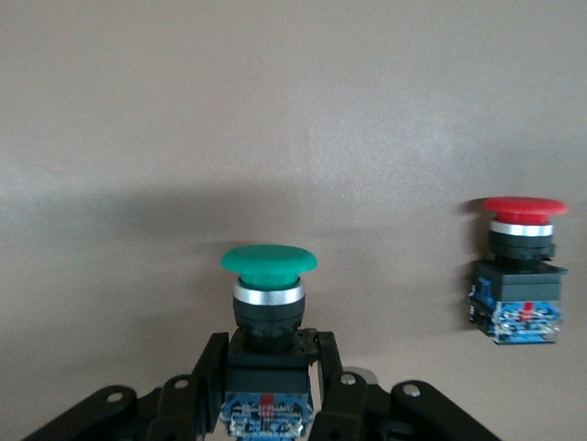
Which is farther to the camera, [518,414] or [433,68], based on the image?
[518,414]

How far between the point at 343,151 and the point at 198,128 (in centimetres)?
8.0

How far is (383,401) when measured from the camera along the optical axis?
0.112 m

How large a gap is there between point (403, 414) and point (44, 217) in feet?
0.665

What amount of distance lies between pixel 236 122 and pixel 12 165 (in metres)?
0.124

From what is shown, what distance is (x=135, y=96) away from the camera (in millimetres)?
190

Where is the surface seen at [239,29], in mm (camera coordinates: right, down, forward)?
(-30, -102, 188)

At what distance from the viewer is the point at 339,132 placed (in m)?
0.196

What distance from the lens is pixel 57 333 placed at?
0.665ft

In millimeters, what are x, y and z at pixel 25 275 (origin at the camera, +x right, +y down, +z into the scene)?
(-152, 30, 198)

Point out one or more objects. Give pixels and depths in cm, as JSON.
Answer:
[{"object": "red-capped button", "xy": [518, 266], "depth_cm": 18.5}]

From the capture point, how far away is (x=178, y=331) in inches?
8.10

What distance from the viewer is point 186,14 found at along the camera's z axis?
0.186m

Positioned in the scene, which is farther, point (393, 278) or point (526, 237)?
point (393, 278)

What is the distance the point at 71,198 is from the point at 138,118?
0.190 ft

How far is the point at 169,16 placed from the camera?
0.186 meters

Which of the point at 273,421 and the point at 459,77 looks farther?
the point at 459,77

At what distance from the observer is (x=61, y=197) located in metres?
0.194
